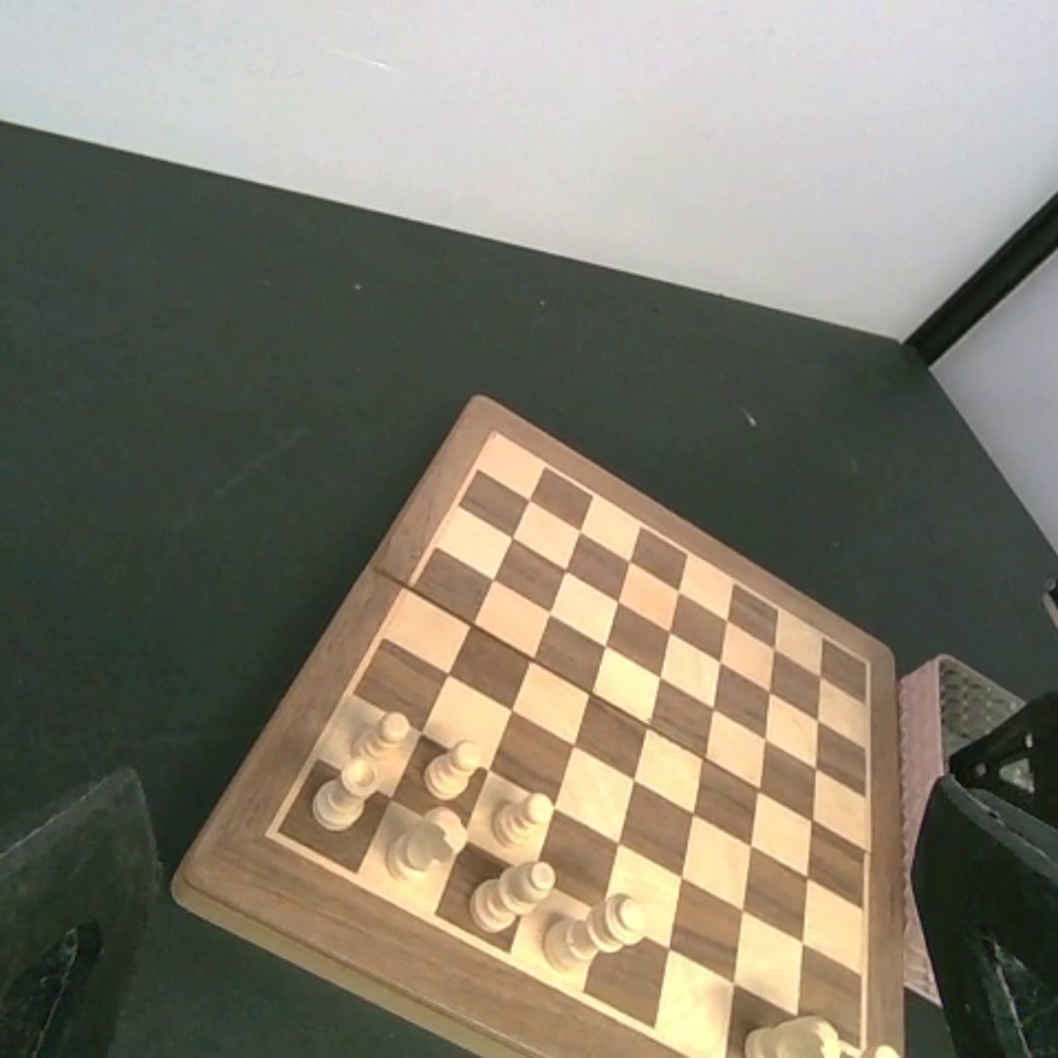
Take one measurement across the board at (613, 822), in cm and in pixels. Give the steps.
Real span ≈ 28.4 cm
Edges: (321, 642), (901, 999)
Span in pixels = √((901 - 321)² + (999 - 642)²) = 681 px
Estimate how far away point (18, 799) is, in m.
0.28
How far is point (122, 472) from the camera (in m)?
0.37
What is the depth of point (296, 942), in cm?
27.4
